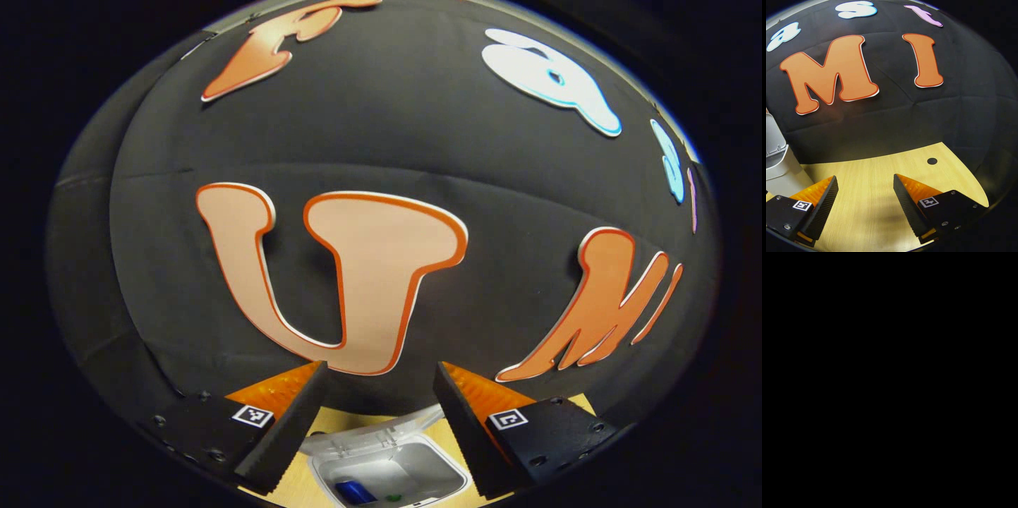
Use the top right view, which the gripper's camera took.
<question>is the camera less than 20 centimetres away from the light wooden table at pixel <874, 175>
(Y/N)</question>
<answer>N</answer>
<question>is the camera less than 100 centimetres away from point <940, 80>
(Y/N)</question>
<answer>Y</answer>
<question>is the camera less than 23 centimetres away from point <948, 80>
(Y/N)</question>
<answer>N</answer>
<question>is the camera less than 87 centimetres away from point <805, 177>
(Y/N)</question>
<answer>Y</answer>
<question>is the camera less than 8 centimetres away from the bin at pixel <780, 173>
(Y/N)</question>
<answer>N</answer>
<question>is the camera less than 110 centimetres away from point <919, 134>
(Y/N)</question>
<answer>Y</answer>
